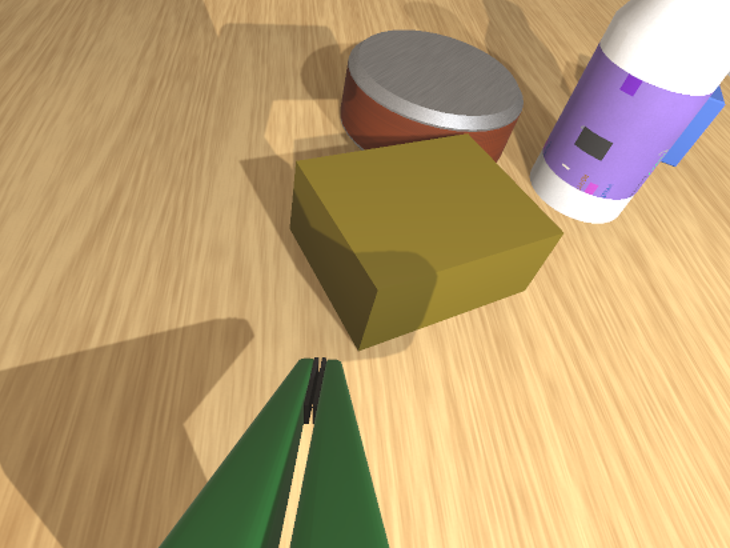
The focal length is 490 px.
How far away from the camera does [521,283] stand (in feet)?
0.611

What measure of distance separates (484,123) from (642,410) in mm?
126

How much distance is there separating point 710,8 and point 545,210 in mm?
95

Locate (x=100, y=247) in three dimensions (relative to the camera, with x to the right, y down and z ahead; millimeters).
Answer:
(-91, -9, 171)

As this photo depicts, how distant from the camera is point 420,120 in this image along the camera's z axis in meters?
0.203

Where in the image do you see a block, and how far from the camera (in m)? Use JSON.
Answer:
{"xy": [416, 234], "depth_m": 0.156}

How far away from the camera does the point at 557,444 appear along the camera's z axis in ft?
0.503

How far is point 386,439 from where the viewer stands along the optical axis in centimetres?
14.5

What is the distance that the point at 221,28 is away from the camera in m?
0.287

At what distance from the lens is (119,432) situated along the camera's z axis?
0.133 m

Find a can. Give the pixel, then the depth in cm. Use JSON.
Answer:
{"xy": [426, 92], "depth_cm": 21.1}

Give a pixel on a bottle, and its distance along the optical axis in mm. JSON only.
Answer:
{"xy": [648, 82], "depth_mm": 181}

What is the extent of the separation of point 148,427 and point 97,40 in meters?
0.216

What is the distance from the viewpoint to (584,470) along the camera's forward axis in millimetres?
149

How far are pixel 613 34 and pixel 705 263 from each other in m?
0.115

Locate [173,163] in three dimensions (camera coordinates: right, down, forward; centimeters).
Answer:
(-7.9, -4.6, 20.5)

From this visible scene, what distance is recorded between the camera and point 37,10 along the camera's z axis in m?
0.263
